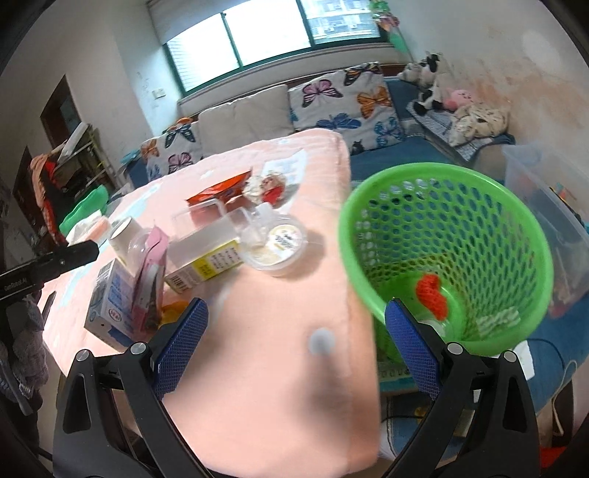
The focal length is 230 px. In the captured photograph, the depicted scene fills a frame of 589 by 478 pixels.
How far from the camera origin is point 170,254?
0.242 metres

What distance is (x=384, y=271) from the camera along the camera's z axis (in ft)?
1.281

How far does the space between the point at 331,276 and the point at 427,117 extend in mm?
1170

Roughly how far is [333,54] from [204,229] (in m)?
1.948

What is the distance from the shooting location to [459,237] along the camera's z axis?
0.308 m

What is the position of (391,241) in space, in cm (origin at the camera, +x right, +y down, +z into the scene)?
(15.7, 0.7, 35.1)

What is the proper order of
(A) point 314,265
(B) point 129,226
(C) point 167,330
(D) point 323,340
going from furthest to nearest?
1. (B) point 129,226
2. (A) point 314,265
3. (D) point 323,340
4. (C) point 167,330

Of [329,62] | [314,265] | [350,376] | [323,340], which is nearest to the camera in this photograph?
[350,376]

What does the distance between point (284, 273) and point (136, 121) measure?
1.926 metres

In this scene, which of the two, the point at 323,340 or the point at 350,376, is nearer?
the point at 350,376

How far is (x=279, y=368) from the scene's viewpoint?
0.156 metres

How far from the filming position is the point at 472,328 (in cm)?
27.0

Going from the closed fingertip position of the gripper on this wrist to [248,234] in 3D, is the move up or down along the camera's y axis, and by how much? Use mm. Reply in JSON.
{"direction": "up", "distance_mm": 40}

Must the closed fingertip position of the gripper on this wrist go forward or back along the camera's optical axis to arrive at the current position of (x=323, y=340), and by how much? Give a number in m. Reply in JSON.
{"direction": "forward", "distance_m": 0.035}

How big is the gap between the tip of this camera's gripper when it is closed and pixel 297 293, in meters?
0.077

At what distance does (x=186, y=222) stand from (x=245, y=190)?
0.488ft

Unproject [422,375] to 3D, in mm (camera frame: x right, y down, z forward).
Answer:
(48, 53, 65)

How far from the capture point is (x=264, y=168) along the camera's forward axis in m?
0.448

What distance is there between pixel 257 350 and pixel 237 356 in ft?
0.062

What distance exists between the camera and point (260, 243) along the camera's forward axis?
24.0cm

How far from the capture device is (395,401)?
1.040ft

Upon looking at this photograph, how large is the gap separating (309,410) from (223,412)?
0.070m

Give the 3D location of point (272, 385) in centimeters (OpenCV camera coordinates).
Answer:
(-1.9, 11.4, 14.6)

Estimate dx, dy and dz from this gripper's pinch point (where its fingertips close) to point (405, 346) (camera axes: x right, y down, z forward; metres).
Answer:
(0.047, 0.011, -0.046)

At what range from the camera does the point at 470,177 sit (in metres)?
0.246

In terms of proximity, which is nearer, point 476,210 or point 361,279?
point 361,279

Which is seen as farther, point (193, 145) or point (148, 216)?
point (193, 145)
